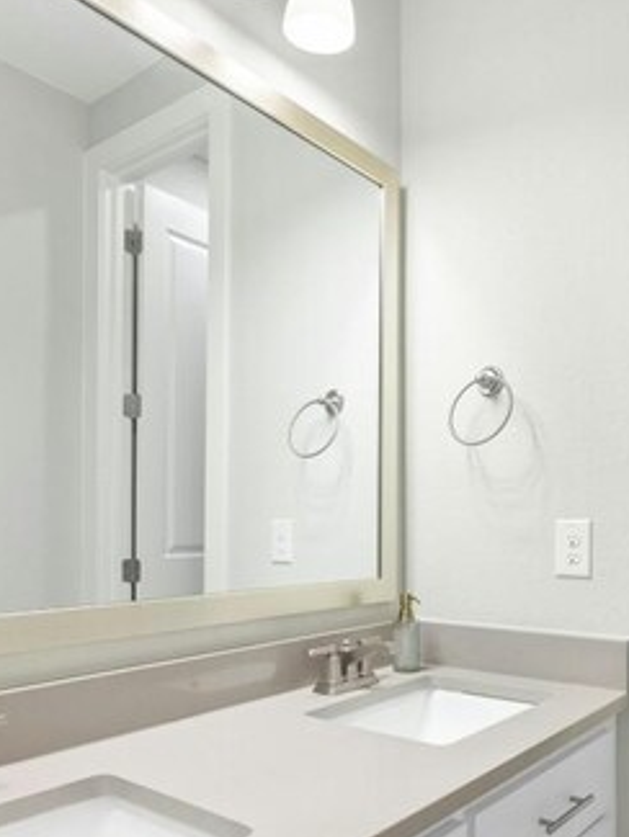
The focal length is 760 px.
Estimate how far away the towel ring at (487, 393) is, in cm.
172.9
